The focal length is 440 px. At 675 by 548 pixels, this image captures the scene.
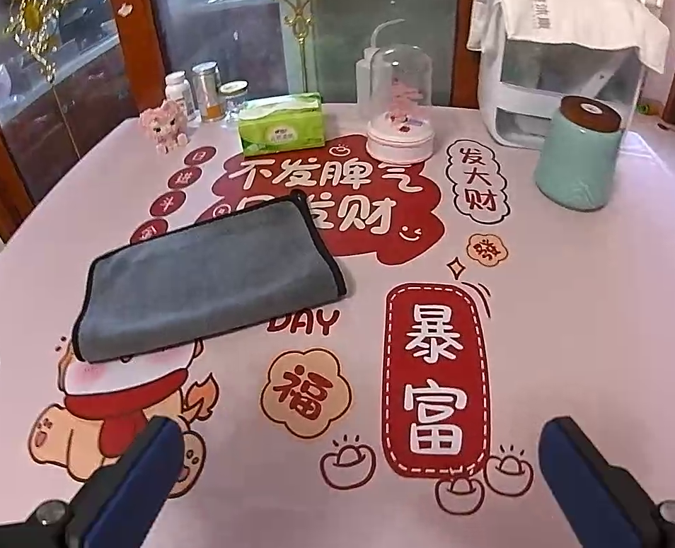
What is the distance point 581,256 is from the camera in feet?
1.549

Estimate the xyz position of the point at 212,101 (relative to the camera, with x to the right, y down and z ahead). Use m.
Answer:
(-0.244, -0.336, 0.772)

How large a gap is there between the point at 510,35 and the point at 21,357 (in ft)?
2.453

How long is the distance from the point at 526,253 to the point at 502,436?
23.9cm

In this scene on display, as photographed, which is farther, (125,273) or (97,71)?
(97,71)

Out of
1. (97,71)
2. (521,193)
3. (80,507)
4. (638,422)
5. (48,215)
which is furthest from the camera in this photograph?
(97,71)

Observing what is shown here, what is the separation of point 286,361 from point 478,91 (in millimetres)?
598

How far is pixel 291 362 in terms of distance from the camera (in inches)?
15.72

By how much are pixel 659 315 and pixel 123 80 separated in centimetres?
117.1

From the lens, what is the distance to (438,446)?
33.0 cm

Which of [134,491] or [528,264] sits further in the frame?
[528,264]

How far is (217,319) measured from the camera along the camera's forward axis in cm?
42.1

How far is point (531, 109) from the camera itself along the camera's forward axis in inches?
22.95

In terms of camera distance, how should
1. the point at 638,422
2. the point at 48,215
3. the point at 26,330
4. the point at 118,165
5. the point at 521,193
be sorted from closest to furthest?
1. the point at 638,422
2. the point at 26,330
3. the point at 521,193
4. the point at 48,215
5. the point at 118,165

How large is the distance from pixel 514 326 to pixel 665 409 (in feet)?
0.609

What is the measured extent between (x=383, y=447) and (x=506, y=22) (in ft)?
1.776

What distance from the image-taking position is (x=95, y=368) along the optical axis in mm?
405

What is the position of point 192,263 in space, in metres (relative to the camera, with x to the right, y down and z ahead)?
(-0.170, -0.013, 0.487)

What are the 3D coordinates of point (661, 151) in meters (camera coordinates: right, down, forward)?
(2.025, -0.809, 2.098)

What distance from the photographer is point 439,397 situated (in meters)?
0.362

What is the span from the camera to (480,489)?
0.299 meters

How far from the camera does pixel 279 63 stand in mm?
812

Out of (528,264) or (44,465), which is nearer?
(44,465)
